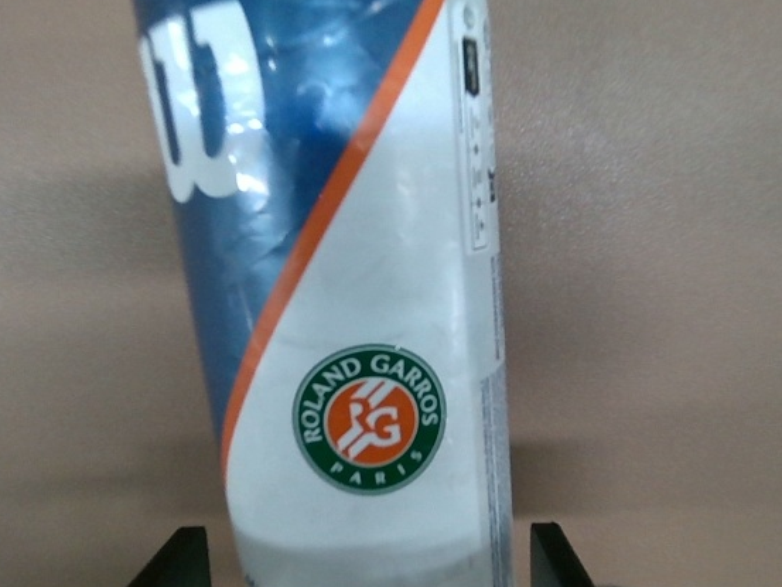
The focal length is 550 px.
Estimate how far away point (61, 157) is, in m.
0.165
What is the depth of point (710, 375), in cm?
17.4
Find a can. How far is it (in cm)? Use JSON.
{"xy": [345, 347], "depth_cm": 10.2}
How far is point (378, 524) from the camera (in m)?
0.111
